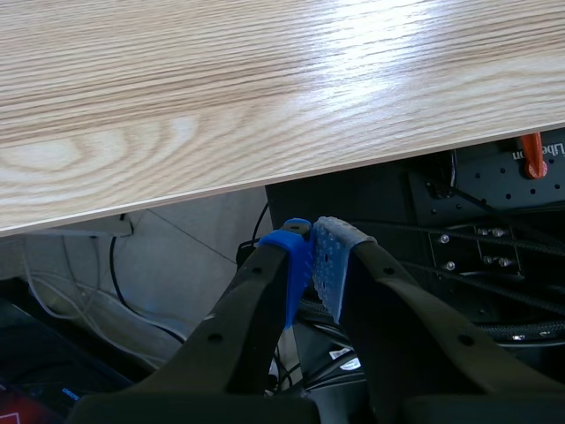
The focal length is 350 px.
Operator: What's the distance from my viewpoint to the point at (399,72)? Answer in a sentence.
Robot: The depth is 16.3 cm.
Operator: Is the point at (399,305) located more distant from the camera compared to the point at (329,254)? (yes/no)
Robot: No
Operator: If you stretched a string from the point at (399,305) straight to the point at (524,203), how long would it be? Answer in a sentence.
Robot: They're about 40.8 cm apart.
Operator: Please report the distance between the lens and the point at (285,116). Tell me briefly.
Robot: Roughly 15.9 cm.
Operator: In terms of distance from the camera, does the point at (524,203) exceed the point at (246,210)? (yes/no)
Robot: No
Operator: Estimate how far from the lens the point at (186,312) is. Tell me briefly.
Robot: Maybe 86.9 cm.
